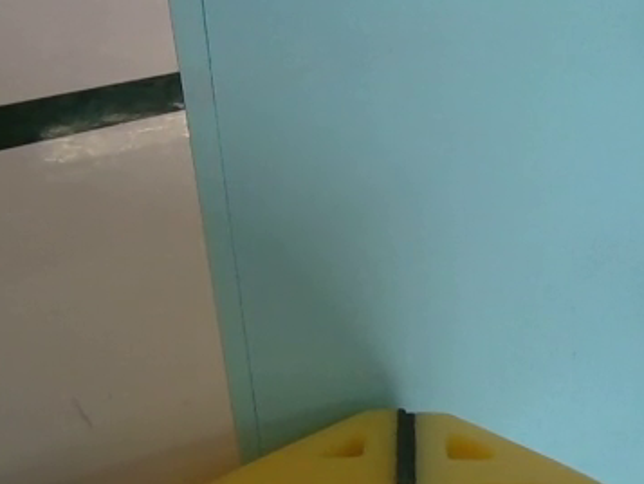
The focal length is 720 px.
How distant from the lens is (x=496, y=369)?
0.348 ft

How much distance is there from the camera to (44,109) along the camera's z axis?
0.231 feet

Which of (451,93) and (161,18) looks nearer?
(161,18)

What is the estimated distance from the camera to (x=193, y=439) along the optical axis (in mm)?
84

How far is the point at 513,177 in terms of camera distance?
102mm

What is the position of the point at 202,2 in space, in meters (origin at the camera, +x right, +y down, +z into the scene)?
(-0.013, -0.025, 0.076)

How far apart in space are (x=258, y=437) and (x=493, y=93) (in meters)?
0.055

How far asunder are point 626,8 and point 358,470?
8.4 centimetres

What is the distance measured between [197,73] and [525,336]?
6.3 centimetres

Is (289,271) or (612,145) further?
(612,145)

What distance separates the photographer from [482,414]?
0.106 metres

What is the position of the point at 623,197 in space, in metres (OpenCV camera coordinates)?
(0.051, -0.007, 0.116)

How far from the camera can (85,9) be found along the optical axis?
0.071 meters

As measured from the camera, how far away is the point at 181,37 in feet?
0.247

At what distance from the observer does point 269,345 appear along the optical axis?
0.283 ft

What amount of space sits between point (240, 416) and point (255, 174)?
0.028 m

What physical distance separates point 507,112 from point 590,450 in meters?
0.061

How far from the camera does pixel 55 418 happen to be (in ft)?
0.248

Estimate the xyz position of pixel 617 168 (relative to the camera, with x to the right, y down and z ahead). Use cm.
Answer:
(4.9, -1.2, 11.4)
